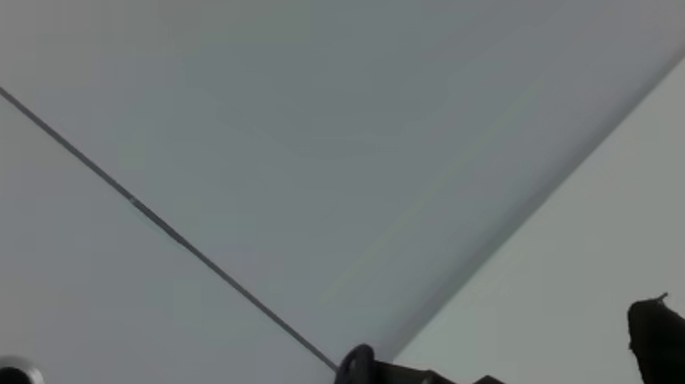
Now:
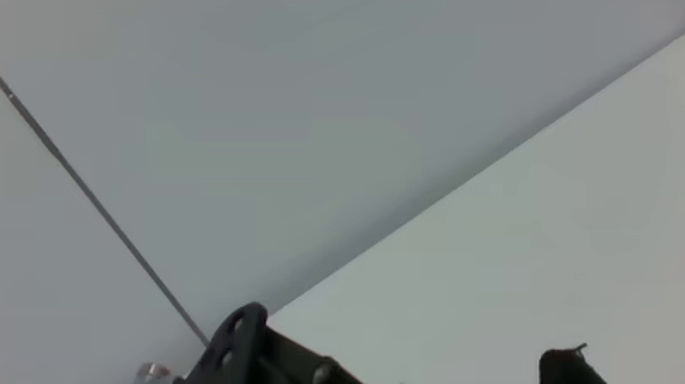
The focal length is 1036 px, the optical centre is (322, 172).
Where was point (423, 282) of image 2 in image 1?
[542, 288]
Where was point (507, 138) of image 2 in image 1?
[594, 134]
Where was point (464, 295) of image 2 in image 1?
[583, 293]
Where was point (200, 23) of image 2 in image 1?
[282, 97]
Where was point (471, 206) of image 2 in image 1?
[573, 207]
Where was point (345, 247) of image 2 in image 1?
[464, 271]
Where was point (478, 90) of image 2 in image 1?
[555, 96]
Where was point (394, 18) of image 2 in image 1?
[458, 49]
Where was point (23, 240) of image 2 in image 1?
[170, 327]
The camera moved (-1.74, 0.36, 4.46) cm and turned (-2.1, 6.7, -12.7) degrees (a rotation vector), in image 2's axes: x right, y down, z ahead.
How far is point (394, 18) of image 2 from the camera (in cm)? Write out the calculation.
Same point in image 1: (458, 49)
Lens distortion: small
Without the rotation = (458, 49) rotated by (2.1, -6.7, 12.7) degrees = (365, 31)
Parallax in x = 365 - 394 = -29 px
Pixels from centre = 365 - 322 = 43 px
Depth = (focal length * move right - pixels from centre * move ahead) / parallax = (1036 * (-1.74) - 43 * 4.46) / (-29) = (-1802.64 - 191.78) / (-29) = -1994.42 / (-29) = 68.8 cm
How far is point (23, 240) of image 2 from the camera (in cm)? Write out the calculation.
Same point in image 1: (170, 327)
Lens distortion: small
Without the rotation = (170, 327) rotated by (2.1, -6.7, 12.7) degrees = (18, 241)
Parallax in x = 18 - 23 = -5 px, too small to triangulate
Estimated depth: about 64.7 cm
